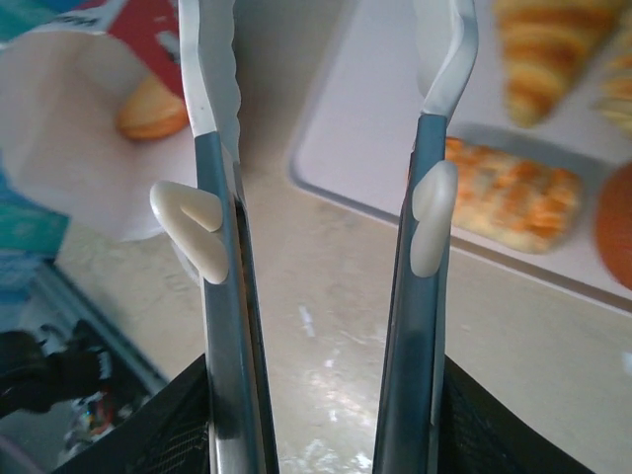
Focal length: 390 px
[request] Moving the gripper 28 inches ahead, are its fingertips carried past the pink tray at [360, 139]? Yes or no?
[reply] yes
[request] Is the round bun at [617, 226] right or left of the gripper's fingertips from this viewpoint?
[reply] right
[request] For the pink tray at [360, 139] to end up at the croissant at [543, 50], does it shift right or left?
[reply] right
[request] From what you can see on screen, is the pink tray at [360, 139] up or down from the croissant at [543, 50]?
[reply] down
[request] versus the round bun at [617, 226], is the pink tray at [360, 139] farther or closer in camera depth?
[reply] farther
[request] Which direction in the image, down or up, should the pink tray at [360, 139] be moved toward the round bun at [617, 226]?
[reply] down
